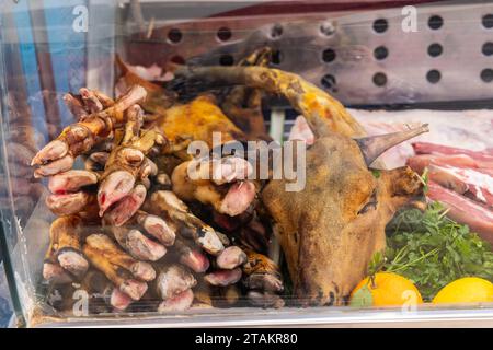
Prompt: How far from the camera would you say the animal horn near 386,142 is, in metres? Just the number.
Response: 1.175

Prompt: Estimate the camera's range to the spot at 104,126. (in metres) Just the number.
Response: 1.151

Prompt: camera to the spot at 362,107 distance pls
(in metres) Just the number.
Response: 1.269

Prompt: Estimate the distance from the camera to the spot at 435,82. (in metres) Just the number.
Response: 1.290

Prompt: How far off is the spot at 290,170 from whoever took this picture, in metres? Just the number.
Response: 1.149

